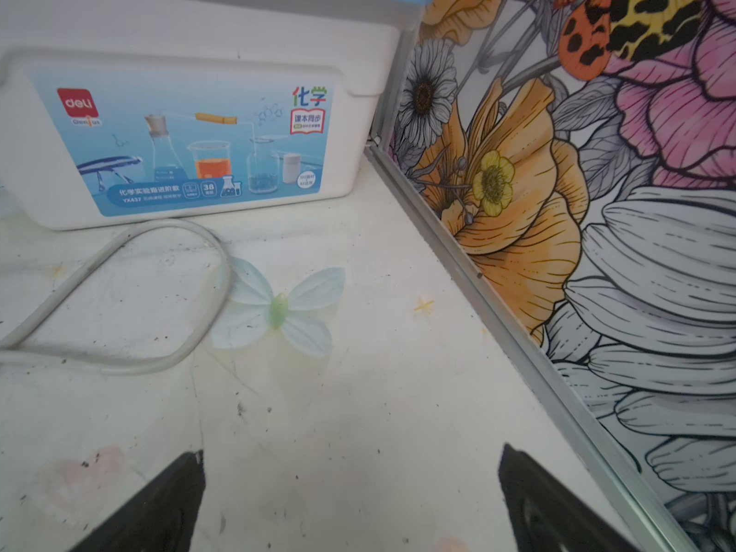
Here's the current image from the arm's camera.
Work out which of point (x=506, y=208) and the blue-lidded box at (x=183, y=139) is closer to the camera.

The blue-lidded box at (x=183, y=139).

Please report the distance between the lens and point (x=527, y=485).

8.0 centimeters.

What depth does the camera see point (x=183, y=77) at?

19.3 centimeters.

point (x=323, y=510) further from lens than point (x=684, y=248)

No.

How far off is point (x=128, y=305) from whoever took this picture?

20.8 centimeters.

